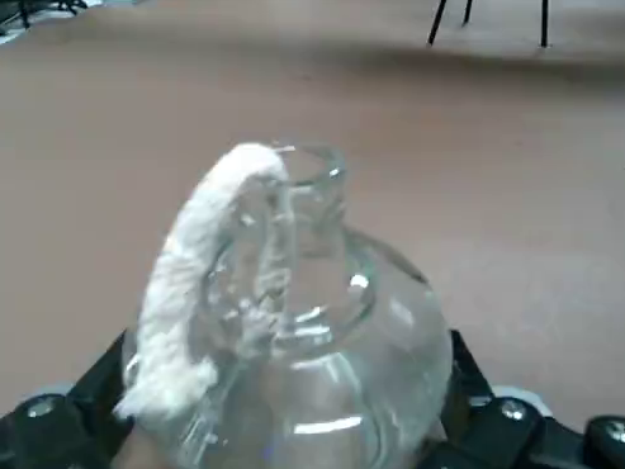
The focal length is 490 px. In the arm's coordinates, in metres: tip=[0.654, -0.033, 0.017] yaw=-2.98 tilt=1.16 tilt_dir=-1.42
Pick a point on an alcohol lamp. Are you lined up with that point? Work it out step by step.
Alcohol lamp: pixel (293, 347)
Going straight down, the gripper lands at: (297, 369)
Offset right in the image ≈ 0.003 m
Offset up in the image ≈ -0.034 m (measured parallel to the ground, though from here the point appears above the landing spot)
Image right, in the arm's axes = (cos(yaw), sin(yaw)) = (cos(-2.98), sin(-2.98)) = (-0.987, -0.161)
Image up, in the arm's axes = (-sin(yaw), cos(yaw)) = (0.161, -0.987)
Move = offset right * image right + offset up * image up = 0.003 * (-0.987, -0.161) + (-0.034) * (0.161, -0.987) = (-0.008, 0.033) m
Target = tip + move = (0.654, -0.033) + (-0.008, 0.033) = (0.646, 0.000) m
Length of the move = sqrt((-0.008)^2 + 0.033^2) = 0.034 m
Lined up (within 0.02 m)? 0.034 >= 0.02, so no
